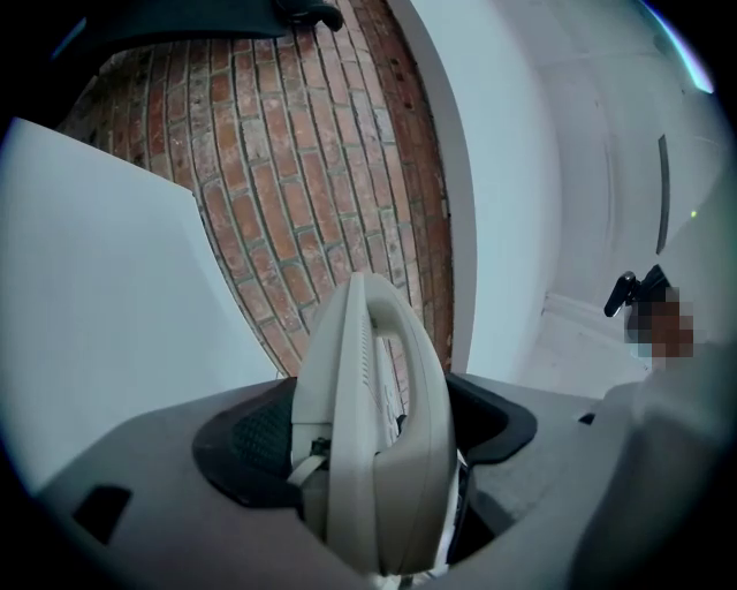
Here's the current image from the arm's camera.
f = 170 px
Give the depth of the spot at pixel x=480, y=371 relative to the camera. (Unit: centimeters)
84.4 cm.

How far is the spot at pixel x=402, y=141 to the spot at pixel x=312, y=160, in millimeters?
291 mm.

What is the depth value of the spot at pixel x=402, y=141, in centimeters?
43.1 cm.

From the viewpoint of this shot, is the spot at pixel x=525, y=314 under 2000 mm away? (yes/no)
Yes.

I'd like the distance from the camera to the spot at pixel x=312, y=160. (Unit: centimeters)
35.4 cm.

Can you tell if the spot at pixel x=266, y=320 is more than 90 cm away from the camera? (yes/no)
No.

